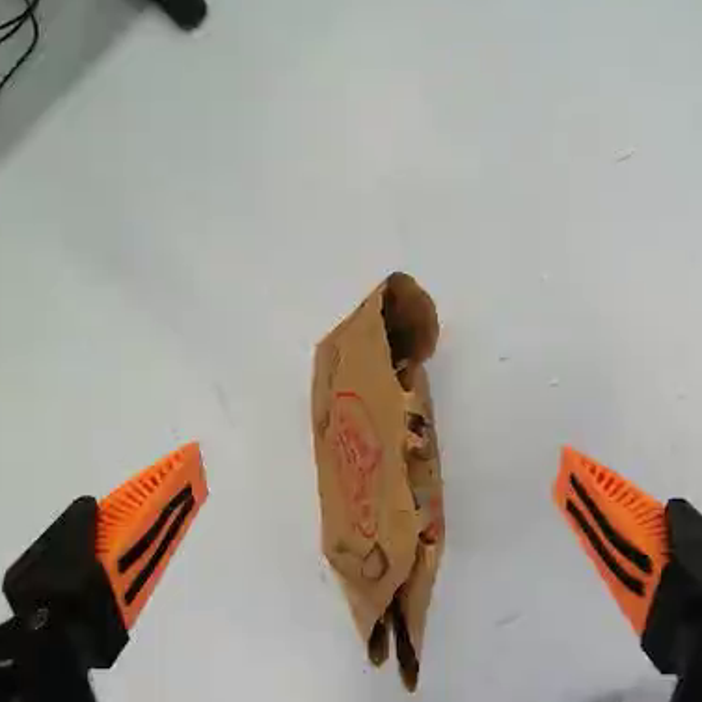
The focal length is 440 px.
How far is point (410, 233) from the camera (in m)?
0.78
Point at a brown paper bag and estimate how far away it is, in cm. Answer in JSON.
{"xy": [373, 406], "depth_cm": 47.9}
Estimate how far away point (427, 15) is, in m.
0.83
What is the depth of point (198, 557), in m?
0.73
